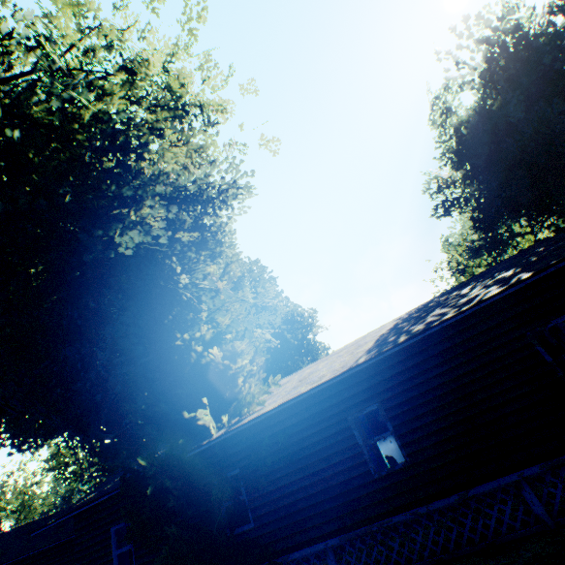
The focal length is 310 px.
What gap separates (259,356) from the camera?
13.2m

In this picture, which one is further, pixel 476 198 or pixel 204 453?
pixel 476 198

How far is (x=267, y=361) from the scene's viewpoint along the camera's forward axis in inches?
1154

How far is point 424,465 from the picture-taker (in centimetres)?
759

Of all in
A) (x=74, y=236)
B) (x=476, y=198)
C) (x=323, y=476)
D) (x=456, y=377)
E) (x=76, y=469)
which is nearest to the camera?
(x=456, y=377)

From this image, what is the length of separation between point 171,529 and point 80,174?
9599 mm

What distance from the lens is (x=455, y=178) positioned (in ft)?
111

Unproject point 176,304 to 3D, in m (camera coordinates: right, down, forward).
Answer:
(-3.97, 0.86, 11.65)

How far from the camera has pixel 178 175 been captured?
58.8 ft

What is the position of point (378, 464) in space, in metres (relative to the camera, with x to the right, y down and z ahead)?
(4.71, 8.99, 15.04)

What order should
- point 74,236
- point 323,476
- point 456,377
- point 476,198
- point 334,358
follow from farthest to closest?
point 476,198 → point 334,358 → point 74,236 → point 323,476 → point 456,377

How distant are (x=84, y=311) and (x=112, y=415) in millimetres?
5197

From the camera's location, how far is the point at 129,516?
10.9m

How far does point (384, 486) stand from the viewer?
7.84m

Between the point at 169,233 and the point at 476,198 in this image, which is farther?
the point at 476,198

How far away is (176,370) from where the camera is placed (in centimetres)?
1058

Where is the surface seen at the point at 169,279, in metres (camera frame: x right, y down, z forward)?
(-4.21, -0.09, 11.54)

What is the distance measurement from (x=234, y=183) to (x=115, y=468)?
12.7 meters

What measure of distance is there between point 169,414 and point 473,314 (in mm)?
10660

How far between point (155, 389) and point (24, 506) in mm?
104625

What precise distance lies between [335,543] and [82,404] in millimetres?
9023

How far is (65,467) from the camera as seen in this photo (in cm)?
3869

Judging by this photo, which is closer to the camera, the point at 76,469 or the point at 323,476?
the point at 323,476
